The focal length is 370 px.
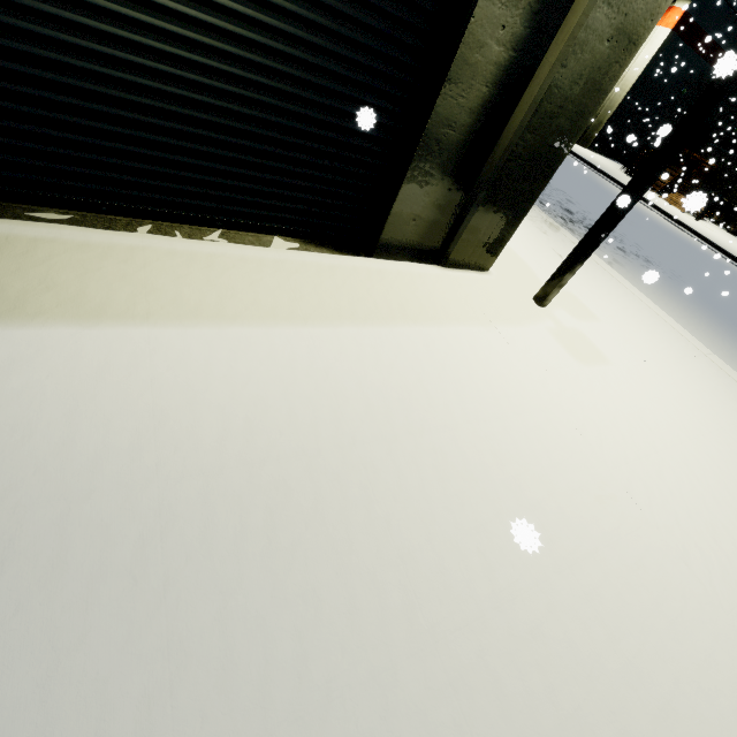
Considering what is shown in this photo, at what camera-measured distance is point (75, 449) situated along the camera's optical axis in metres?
2.02

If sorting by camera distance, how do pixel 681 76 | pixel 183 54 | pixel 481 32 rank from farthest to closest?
pixel 681 76 → pixel 481 32 → pixel 183 54

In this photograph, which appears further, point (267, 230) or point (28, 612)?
point (267, 230)

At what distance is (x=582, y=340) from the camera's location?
5289mm

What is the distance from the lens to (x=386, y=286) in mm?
4340

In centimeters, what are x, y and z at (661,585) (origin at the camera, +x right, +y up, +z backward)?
(226, -167, -284)

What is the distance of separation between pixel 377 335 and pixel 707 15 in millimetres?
38576

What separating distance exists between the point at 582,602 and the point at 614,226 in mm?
4379

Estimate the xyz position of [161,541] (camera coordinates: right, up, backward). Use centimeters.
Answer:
(-105, -88, -188)

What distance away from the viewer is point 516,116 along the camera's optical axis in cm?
404

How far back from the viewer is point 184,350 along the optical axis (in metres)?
2.71

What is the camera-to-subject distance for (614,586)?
2.67m

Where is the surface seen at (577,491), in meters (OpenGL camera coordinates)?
(1.81, -1.06, -3.20)

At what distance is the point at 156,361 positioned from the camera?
257cm

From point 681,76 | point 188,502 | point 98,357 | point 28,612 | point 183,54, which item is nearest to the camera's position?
point 28,612

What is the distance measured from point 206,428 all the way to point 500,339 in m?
3.45

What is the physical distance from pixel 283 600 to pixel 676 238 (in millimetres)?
21639

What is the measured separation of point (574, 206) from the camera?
43.0 ft

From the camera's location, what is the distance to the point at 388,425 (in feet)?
9.59

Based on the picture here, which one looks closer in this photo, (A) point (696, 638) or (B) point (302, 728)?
(B) point (302, 728)

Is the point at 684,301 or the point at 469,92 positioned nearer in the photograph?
the point at 469,92

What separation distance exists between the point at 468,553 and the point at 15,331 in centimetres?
327

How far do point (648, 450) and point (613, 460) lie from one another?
0.70 meters
